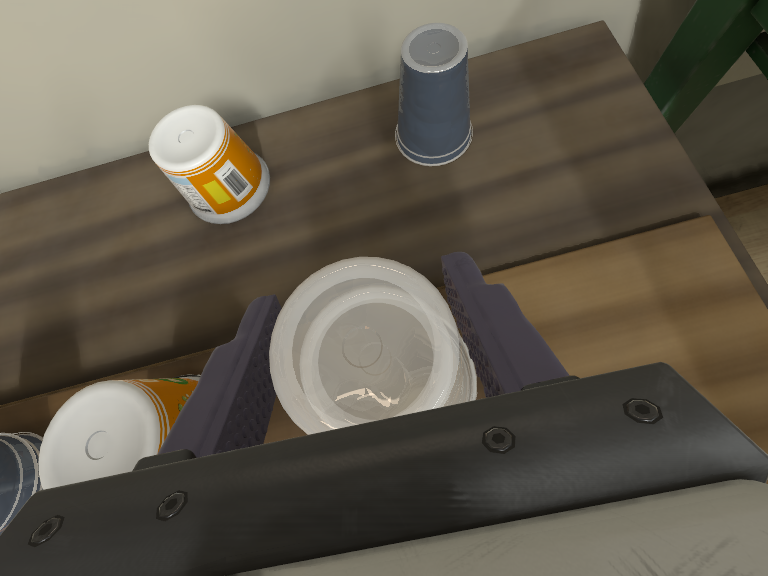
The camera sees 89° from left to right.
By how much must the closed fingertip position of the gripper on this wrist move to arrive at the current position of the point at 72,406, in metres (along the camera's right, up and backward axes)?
(-0.143, -0.054, -0.037)

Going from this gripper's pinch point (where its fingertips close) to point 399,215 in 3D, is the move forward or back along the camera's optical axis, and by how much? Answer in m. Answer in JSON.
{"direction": "forward", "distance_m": 0.174}

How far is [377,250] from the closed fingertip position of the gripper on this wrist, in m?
0.169

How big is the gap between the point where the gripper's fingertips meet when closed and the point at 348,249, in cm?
17.4

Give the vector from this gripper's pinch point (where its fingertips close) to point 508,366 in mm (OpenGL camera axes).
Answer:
(36, -14, 65)

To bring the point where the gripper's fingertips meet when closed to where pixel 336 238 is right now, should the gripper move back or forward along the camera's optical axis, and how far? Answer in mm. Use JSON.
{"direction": "forward", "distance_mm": 174}

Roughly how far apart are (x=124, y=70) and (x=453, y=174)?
11.51 inches

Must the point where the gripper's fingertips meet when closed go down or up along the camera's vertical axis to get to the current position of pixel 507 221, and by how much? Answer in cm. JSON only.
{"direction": "up", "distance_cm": 5.7}

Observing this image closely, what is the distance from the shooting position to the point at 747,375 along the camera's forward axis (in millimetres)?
248

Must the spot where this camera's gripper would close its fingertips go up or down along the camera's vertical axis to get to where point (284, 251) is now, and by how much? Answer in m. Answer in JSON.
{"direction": "up", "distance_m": 0.034}

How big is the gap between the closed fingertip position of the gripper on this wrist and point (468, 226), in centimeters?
18.8

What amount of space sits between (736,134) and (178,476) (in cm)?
95.4

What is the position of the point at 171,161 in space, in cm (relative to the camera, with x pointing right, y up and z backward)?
(-15.6, 9.3, -28.7)

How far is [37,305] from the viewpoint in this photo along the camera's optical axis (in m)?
0.340

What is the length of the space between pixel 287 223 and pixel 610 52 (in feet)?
1.080

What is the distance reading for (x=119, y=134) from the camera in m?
0.387

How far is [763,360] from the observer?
249mm

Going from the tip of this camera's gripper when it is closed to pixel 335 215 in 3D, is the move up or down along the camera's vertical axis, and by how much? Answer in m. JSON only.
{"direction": "up", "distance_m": 0.065}

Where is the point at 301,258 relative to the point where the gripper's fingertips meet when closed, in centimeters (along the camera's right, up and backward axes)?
(-6.1, 2.8, -17.2)

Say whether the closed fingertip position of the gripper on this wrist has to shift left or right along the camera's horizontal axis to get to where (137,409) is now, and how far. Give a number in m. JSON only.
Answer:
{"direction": "left", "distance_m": 0.109}
